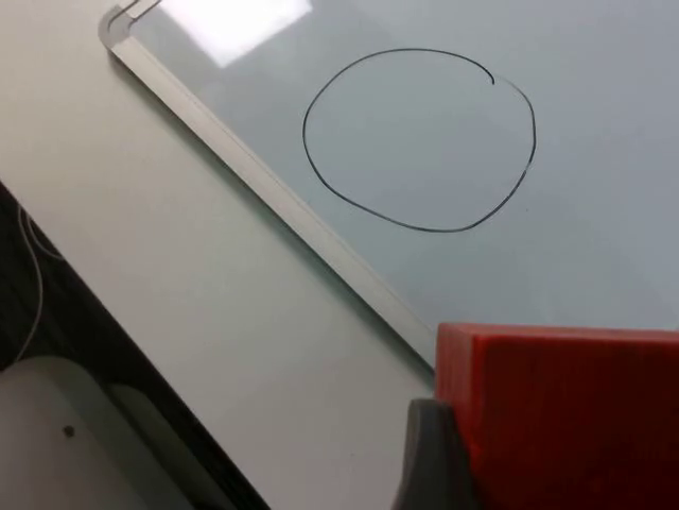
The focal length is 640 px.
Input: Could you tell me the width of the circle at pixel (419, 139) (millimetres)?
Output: I'd say 136 millimetres.
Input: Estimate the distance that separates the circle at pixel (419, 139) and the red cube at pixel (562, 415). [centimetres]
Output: Close to 30.1 centimetres.
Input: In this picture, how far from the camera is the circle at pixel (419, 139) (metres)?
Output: About 0.393 metres.
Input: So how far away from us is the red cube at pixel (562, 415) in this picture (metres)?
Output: Depth: 0.110 metres.
